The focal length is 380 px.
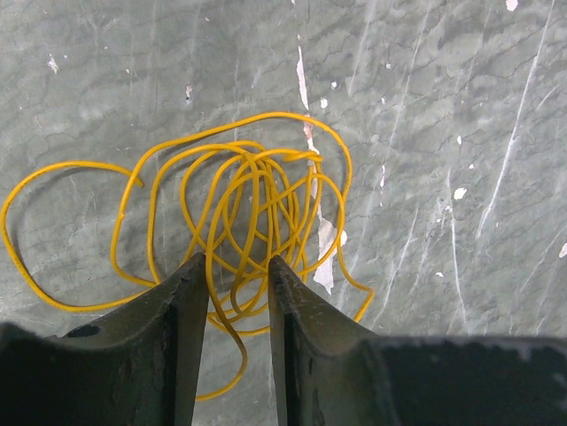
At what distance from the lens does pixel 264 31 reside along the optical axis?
5.93 inches

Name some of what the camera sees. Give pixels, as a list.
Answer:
- yellow cable (261, 190)

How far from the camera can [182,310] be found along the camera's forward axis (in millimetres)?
93

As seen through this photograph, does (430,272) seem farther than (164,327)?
Yes

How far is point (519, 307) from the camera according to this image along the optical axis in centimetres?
26.0

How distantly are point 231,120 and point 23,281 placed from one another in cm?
10.2

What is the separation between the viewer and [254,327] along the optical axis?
0.601ft

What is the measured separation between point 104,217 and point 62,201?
1.6 centimetres

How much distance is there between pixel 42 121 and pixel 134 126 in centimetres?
3.1

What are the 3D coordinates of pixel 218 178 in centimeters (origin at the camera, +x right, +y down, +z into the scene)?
(-2.7, -1.4, 15.6)

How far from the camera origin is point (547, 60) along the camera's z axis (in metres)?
0.21

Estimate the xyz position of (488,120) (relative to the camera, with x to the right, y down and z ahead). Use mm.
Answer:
(107, -48, 208)

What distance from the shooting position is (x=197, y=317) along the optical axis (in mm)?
117

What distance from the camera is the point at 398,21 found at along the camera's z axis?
0.17 meters

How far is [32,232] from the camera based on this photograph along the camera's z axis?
0.13 meters

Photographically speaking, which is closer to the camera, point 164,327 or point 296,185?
point 164,327

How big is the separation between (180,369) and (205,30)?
0.12 m

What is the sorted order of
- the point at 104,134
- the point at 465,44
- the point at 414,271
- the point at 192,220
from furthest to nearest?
the point at 414,271 > the point at 465,44 > the point at 192,220 > the point at 104,134
